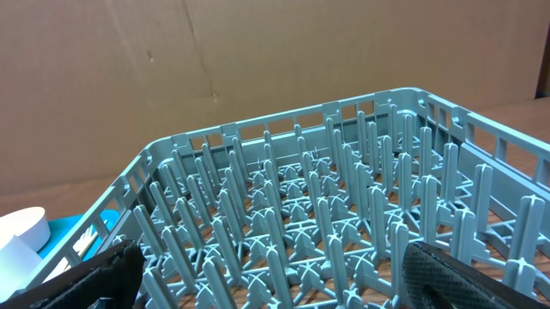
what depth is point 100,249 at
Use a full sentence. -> The depth of point 100,249 is 0.331 m.
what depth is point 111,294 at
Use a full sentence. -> The depth of point 111,294 is 0.079 m.
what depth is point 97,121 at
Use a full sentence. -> The depth of point 97,121 is 0.617 m.
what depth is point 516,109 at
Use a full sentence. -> The depth of point 516,109 is 0.554 m.
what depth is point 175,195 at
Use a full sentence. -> The depth of point 175,195 is 0.451 m.
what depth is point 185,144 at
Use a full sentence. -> The depth of point 185,144 is 0.512 m.
